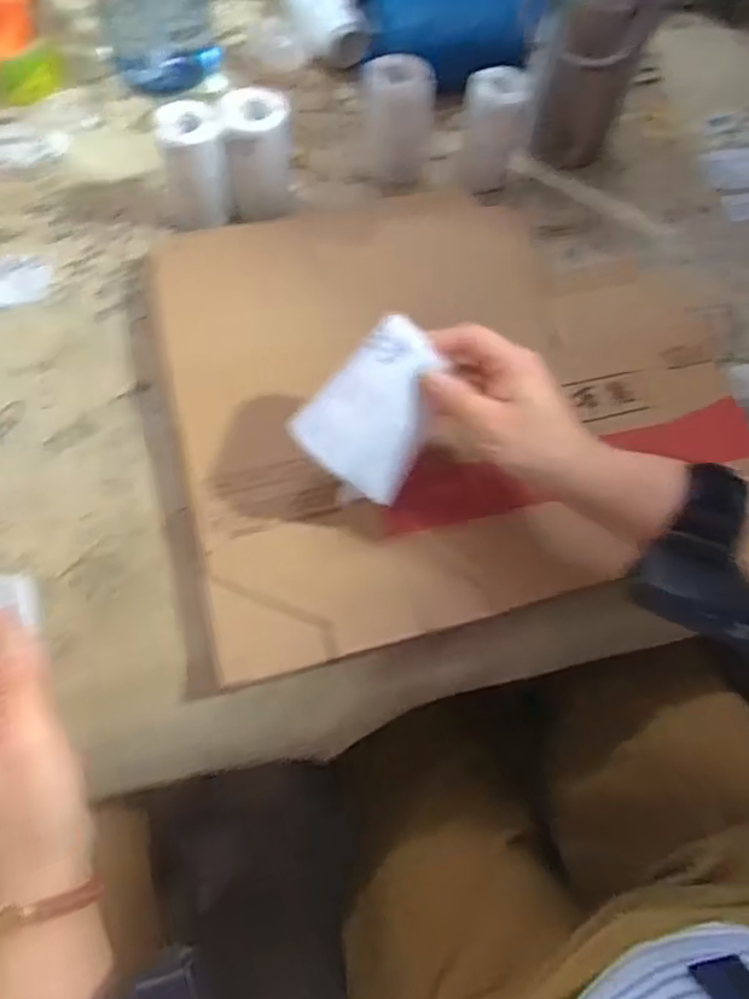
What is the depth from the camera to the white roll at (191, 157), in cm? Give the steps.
Opposite edges: (182, 99), (204, 229)
True size across the view ≈ 10.8 cm
Size in the image = sqrt((204 - 182)^2 + (229 - 99)^2) = 132 px
Focal length ≈ 710 px
Depth = focal length * true size / size in the image = 710 * 10.8 / 132 = 58.1 cm
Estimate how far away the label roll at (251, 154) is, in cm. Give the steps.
Opposite edges: (253, 86), (267, 219)
True size across the view ≈ 11.0 cm
Size in the image = sqrt((267 - 253)^2 + (219 - 86)^2) = 134 px
Depth = focal length * true size / size in the image = 710 * 11.0 / 134 = 58.3 cm
